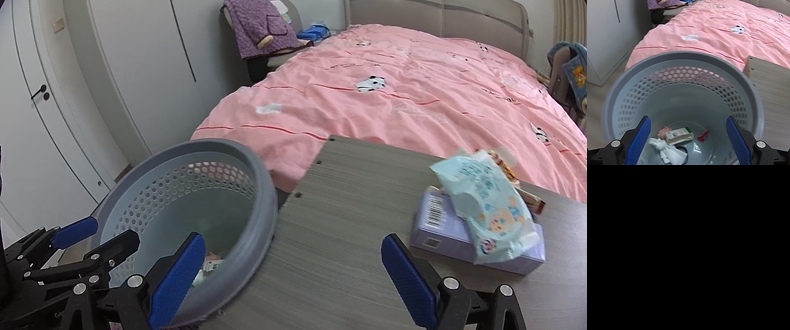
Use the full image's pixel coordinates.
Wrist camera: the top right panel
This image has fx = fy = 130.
(1) From where this photo was taken, how far away is the carton seen at x=679, y=135 (inches)? Leave out the unit.
Solution: 13.8
(2) From where this photo was taken, how far away is point x=742, y=86 (inches)? Leave out the unit.
Solution: 8.7
(3) From where this photo was taken, how far away is the bin seen at x=626, y=80 (inches)? Leave out the unit.
Solution: 8.8
